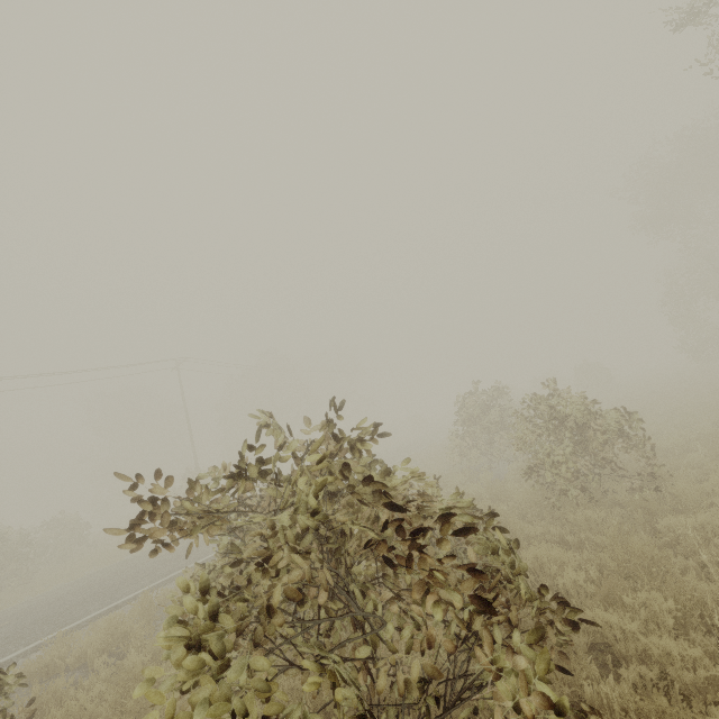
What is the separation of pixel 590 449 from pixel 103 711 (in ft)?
34.8

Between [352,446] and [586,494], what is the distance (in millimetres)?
7156

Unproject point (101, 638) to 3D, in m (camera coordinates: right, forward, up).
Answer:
(-5.47, 7.63, -5.92)

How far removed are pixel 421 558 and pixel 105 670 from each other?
25.6 feet

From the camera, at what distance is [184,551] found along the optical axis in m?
14.6

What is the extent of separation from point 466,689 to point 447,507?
154cm

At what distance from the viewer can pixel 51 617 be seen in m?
10.6

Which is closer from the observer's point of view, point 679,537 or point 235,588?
point 235,588

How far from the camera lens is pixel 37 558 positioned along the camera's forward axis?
60.5 ft

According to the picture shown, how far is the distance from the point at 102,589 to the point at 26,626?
200cm

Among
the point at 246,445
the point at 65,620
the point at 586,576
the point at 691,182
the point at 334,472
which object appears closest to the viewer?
the point at 246,445

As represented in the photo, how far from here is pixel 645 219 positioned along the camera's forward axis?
88.3 feet

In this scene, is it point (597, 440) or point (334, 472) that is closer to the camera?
point (334, 472)

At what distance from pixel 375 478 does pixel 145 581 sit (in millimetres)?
12379

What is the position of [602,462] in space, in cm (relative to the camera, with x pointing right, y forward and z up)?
(578, 855, -244)

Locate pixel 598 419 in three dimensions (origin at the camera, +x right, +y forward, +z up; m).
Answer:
(5.74, 8.65, -1.45)

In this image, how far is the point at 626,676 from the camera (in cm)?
359

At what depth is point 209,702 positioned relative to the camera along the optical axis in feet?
7.76

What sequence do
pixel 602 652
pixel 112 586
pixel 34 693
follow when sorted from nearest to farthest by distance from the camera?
pixel 602 652 → pixel 34 693 → pixel 112 586

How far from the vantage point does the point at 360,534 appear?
3379 mm

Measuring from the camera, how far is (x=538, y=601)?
3.33m

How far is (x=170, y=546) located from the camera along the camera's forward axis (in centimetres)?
313

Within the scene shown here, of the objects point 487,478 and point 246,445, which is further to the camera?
point 487,478
